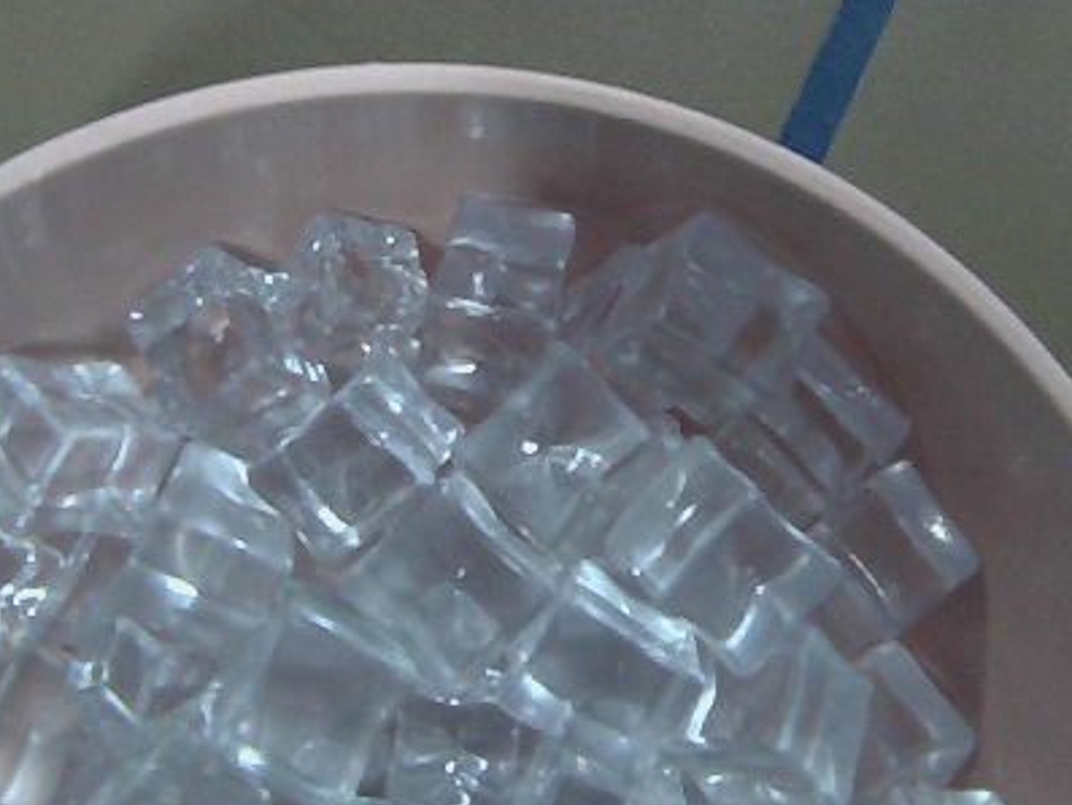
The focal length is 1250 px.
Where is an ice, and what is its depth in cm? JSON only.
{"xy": [60, 447], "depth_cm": 19.0}
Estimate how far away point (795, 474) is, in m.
0.189
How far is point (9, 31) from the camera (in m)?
0.239
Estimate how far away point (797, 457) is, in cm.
18.9
